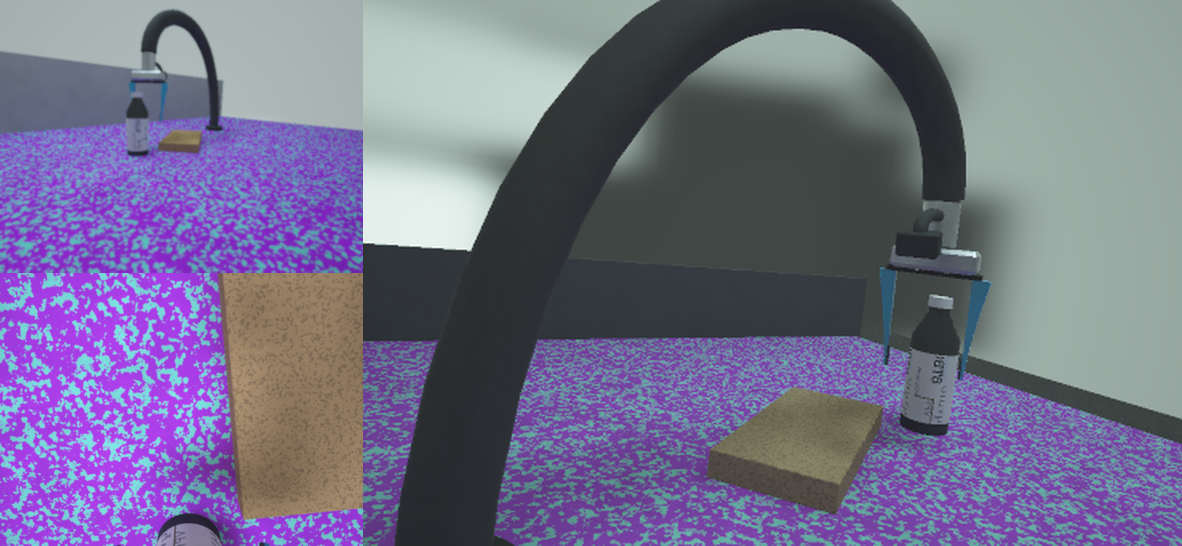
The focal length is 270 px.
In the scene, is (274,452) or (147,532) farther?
(147,532)

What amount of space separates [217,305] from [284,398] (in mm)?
88

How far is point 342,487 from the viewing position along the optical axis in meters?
0.212

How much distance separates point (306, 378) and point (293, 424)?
0.116 ft

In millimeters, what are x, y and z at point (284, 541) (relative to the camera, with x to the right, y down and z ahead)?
(99, 127, 256)

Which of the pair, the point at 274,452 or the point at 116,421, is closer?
the point at 274,452

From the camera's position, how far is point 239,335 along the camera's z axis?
18.7cm

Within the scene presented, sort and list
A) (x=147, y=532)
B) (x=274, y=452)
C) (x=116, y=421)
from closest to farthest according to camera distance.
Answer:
1. (x=274, y=452)
2. (x=116, y=421)
3. (x=147, y=532)

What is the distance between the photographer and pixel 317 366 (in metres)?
0.191

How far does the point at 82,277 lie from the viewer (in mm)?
206

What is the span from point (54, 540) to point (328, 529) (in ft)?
0.870

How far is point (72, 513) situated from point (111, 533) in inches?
1.64

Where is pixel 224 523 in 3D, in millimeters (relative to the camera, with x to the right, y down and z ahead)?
(41, 108, 253)

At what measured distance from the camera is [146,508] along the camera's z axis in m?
0.251

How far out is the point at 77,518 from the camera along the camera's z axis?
10.04 inches

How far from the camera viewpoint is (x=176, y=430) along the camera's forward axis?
0.764ft

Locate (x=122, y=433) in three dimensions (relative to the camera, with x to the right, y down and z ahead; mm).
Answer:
(-52, 21, 235)

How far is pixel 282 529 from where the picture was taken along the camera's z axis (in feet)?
0.831

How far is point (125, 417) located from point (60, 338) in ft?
0.273

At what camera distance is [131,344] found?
21.7cm

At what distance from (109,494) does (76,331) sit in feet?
0.483

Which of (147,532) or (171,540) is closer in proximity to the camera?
(171,540)

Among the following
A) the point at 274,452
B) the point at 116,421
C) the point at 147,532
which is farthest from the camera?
the point at 147,532
